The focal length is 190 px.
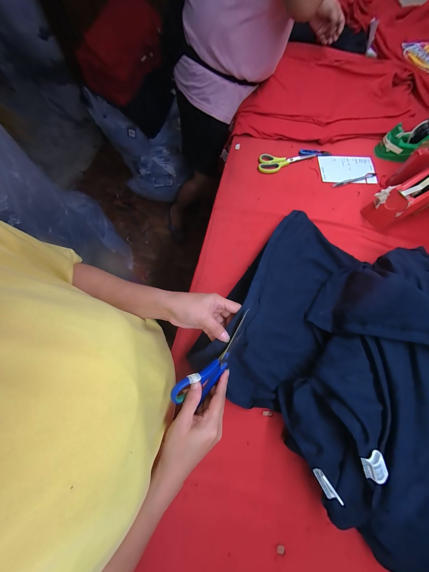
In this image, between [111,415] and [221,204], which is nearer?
[111,415]

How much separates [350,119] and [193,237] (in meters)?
0.971

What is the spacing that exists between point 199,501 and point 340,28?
1.414m

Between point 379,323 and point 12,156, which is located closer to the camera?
point 379,323

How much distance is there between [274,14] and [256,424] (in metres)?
0.977

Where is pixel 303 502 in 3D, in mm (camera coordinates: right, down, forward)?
(149, 365, 318)

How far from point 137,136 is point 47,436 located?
1.389m

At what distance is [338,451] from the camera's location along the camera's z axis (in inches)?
10.68

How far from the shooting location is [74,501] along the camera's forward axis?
0.145 m

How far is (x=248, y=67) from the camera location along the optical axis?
576mm

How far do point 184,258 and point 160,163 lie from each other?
62.9 cm

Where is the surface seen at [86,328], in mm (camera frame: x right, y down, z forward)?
(-134, 44, 197)

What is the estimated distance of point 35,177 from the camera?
1.397ft

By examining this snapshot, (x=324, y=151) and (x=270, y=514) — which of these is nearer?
(x=270, y=514)

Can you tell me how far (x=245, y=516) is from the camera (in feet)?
1.042

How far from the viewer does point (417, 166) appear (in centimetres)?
49.1

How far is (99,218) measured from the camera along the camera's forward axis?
1128 millimetres

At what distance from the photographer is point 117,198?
1.495 m

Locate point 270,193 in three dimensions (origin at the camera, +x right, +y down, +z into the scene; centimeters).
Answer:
(16.3, -26.9, 54.7)

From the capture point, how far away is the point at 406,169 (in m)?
0.506

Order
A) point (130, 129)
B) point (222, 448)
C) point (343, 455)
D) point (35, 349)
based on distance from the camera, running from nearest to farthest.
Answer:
point (35, 349)
point (343, 455)
point (222, 448)
point (130, 129)

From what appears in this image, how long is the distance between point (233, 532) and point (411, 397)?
0.355 m

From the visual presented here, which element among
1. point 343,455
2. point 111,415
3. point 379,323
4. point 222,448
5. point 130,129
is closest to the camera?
point 111,415
